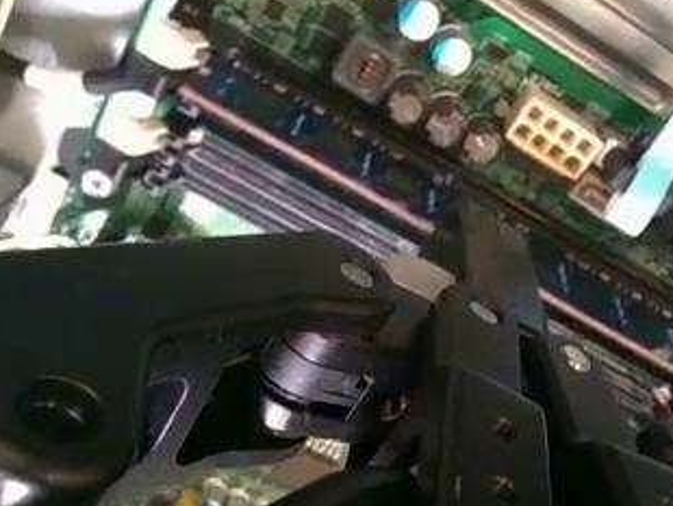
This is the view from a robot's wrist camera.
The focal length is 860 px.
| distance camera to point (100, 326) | 84 millimeters. |
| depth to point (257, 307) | 98 millimeters. |
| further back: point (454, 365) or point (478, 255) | Point (478, 255). |
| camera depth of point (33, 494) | 67 millimeters. |
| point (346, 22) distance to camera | 180 millimeters. |
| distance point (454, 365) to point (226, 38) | 105 millimeters. |
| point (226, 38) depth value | 180 millimeters. |
